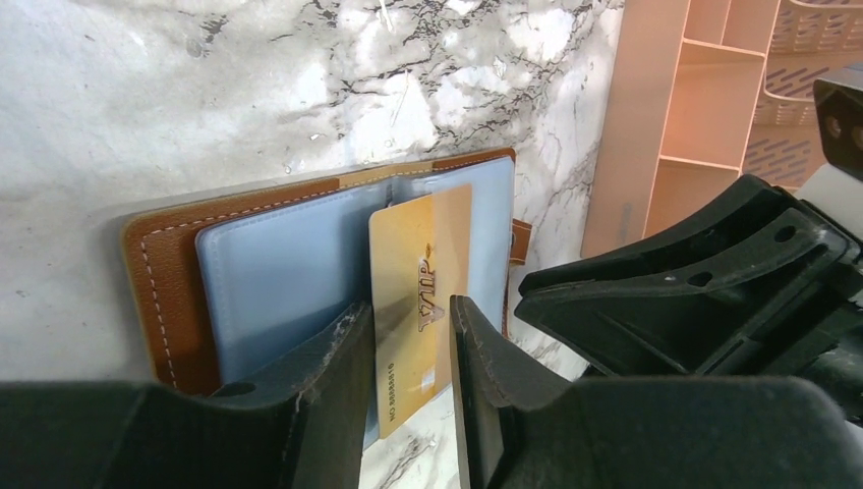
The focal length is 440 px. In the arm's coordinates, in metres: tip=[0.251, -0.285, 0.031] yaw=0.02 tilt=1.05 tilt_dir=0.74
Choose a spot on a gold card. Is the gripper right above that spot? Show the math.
Gold card: at (417, 229)
Going straight down, the gripper lands at: (408, 303)
Error right in the image: about 0.004 m
Error up in the image: about 0.026 m
Image right, in the arm's axes = (cos(yaw), sin(yaw)) = (cos(0.02), sin(0.02)) = (1.000, 0.020)
Image up, in the arm's axes = (-sin(yaw), cos(yaw)) = (-0.020, 1.000)
Move = error right * image right + error up * image up = 0.004 * (1.000, 0.020) + 0.026 * (-0.020, 1.000) = (0.003, 0.026) m
Target = tip + move = (0.251, -0.285) + (0.003, 0.026) = (0.254, -0.259) m
Distance to move = sqrt(0.003^2 + 0.026^2) = 0.026 m
Lined up (within 0.02 m)? 0.026 >= 0.02, so no
